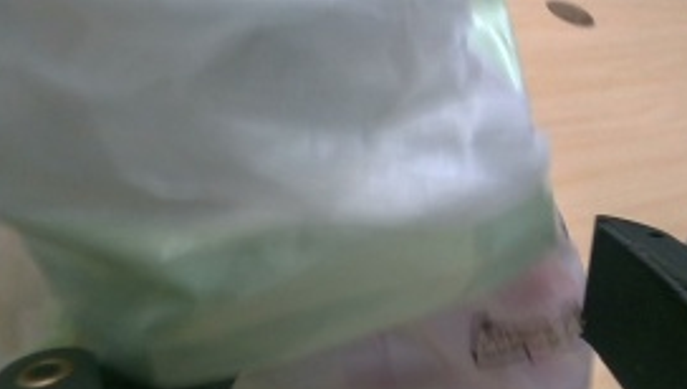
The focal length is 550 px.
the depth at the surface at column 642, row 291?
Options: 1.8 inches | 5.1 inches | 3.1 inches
3.1 inches
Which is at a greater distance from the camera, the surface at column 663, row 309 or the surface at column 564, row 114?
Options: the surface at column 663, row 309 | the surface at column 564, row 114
the surface at column 564, row 114
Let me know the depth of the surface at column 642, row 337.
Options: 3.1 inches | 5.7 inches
3.1 inches
